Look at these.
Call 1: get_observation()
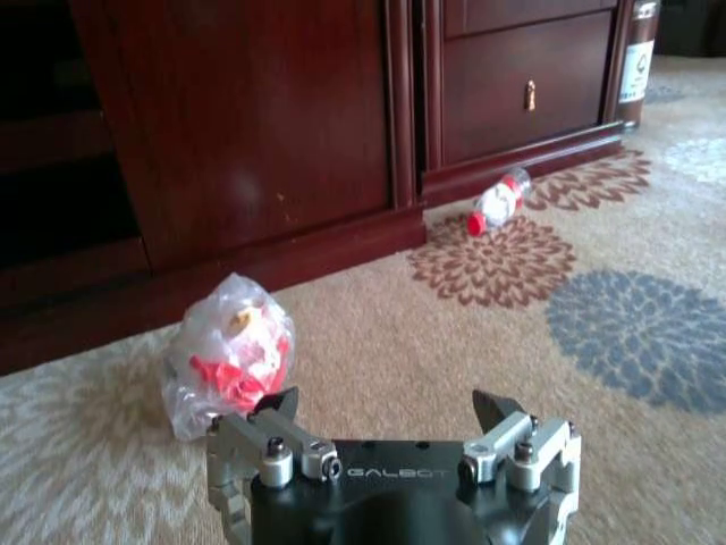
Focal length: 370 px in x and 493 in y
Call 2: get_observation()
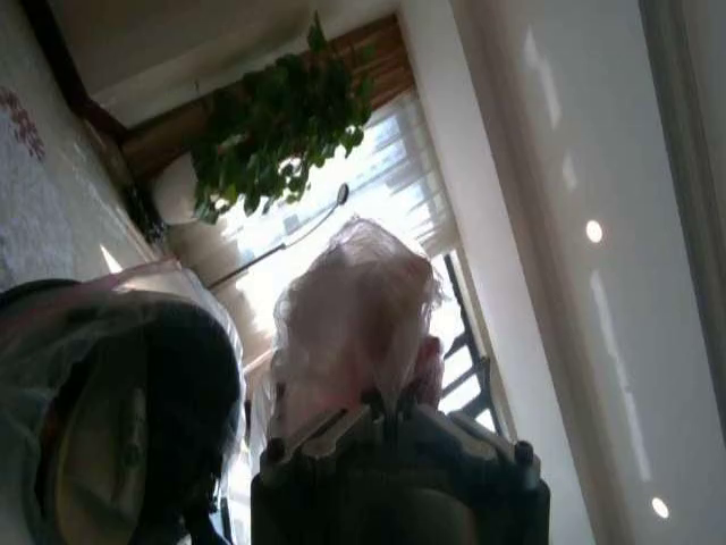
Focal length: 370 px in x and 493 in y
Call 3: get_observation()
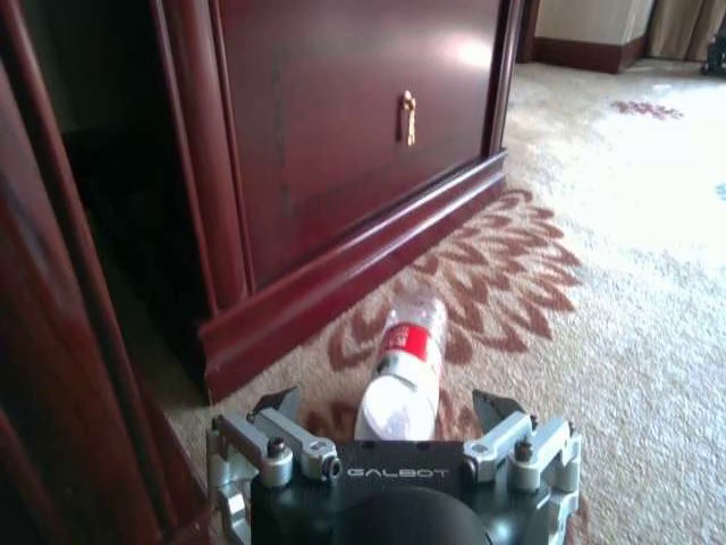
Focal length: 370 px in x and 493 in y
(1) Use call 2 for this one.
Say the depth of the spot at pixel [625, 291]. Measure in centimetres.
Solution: ~225.1 cm
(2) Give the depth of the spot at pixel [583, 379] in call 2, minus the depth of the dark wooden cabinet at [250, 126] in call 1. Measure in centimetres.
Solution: 220.4 cm
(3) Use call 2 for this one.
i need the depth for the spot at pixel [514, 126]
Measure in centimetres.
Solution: ~262.1 cm
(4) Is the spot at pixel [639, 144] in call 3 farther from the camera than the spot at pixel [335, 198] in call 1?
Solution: Yes
